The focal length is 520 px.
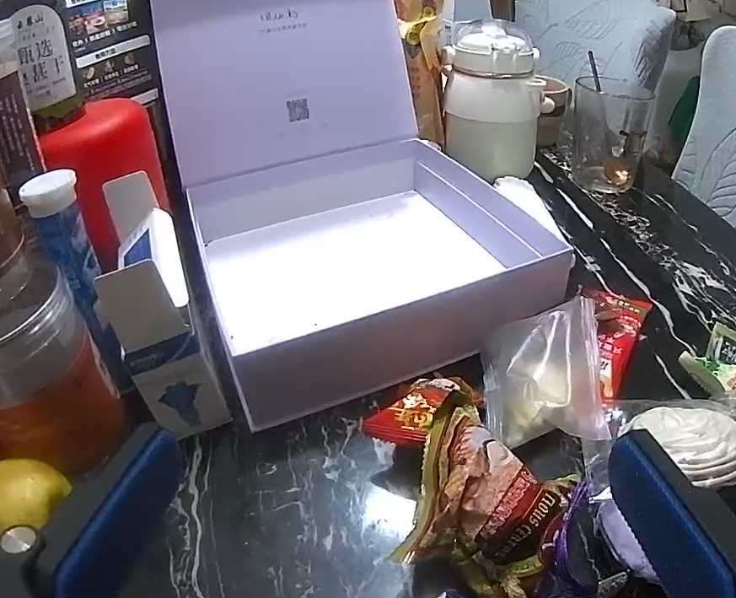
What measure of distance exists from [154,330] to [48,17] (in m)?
0.214

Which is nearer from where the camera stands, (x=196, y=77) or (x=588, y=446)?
(x=588, y=446)

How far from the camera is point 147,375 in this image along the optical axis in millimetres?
249

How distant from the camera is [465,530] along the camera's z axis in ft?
0.643

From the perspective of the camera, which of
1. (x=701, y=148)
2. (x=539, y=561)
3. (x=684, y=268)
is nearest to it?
(x=539, y=561)

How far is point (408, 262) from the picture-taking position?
1.343 feet

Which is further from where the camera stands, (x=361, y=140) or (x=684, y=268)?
(x=361, y=140)

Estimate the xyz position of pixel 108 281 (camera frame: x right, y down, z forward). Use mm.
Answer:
(-116, -7, 211)

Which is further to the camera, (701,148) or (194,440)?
(701,148)

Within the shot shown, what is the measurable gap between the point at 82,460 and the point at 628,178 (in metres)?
0.541

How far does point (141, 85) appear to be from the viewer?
384 mm

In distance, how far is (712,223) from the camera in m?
0.449

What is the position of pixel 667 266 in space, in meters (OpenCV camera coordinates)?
(0.257, -0.026, 0.391)

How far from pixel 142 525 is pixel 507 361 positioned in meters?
0.227

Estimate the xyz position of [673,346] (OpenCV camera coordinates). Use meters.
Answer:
(0.214, 0.035, 0.318)

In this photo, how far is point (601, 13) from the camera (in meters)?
0.719

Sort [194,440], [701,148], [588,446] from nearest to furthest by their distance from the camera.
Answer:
[588,446]
[194,440]
[701,148]

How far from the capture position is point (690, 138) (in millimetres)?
523

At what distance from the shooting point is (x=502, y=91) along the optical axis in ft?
1.442

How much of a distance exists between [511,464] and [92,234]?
0.279 metres

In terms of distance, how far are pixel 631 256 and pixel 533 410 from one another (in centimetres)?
23.0

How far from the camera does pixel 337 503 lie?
0.249 m

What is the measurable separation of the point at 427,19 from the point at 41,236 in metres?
0.383
